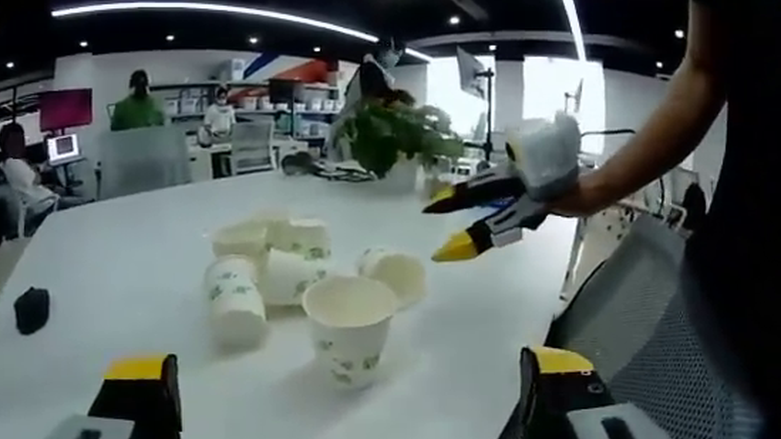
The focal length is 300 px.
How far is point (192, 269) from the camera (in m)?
0.425
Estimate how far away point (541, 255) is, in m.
0.487
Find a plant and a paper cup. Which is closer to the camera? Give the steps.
Plant: pixel (386, 131), depth ≈ 82.9 cm
Paper cup: pixel (290, 273), depth ≈ 32.0 cm
Comparison: 32.0 < 82.9
Closer to the camera: paper cup
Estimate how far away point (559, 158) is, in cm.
22.9
